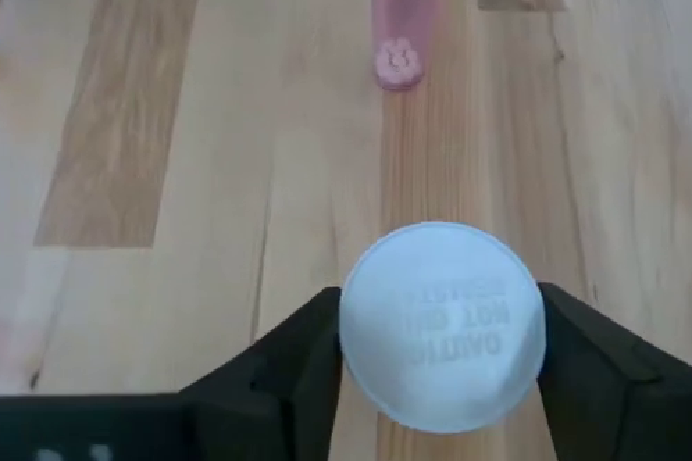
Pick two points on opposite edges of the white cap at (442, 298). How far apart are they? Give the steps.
Physical size: about 4.5 cm
Edge pixels: (442, 222), (442, 432)
Size in the image = 432 - 222 = 210 px
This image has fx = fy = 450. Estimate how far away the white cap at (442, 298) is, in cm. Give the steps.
Depth = focal length * physical size / size in the image = 450 * 4.5 / 210 = 9.6 cm
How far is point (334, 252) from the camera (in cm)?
17.3
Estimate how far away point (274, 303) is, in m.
0.167
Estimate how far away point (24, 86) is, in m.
0.195
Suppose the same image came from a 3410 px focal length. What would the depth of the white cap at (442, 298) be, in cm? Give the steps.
Depth = focal length * physical size / size in the image = 3410 * 4.5 / 210 = 73.1 cm
